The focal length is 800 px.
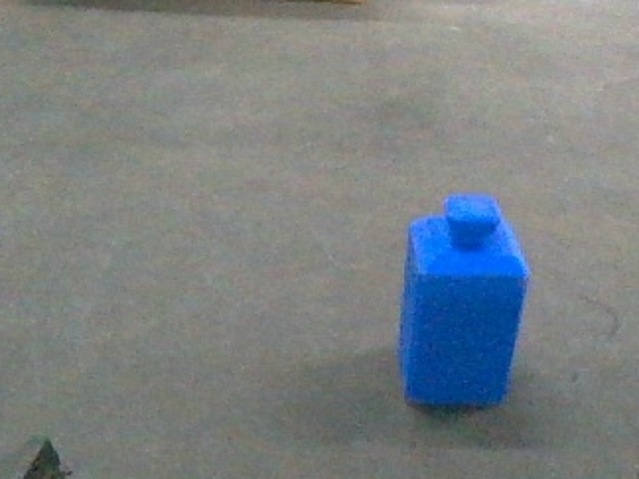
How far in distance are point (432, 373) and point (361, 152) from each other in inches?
12.38

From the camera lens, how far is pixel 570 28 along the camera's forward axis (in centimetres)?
106.5

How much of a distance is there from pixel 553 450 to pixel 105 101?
0.54 m

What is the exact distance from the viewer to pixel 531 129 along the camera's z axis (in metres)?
0.70

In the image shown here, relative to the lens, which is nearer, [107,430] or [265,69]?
[107,430]

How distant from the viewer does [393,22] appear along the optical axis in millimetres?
1060

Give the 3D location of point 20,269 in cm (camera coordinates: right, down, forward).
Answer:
(-16.8, 1.7, 45.3)

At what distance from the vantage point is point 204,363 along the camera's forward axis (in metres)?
0.38

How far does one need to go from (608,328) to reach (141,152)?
0.37 meters

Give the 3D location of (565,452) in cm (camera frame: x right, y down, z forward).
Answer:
(10.3, 9.0, 32.6)

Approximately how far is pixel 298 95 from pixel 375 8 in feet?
1.37

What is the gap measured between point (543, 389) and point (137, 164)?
356 millimetres

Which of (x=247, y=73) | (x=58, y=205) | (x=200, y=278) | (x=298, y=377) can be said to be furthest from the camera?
(x=247, y=73)

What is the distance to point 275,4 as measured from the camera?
112.4 cm

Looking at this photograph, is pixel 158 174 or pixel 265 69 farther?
pixel 265 69

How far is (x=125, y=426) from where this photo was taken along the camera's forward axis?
336mm

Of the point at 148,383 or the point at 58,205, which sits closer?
the point at 148,383

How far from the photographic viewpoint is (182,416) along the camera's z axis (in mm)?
343

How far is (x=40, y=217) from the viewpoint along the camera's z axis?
51.3 centimetres

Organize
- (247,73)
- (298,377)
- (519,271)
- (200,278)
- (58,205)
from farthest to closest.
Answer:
(247,73) → (58,205) → (200,278) → (298,377) → (519,271)

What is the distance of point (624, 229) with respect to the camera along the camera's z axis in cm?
51.7

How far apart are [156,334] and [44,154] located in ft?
0.90

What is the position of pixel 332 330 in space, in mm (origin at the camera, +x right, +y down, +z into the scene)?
(7, 47, 404)
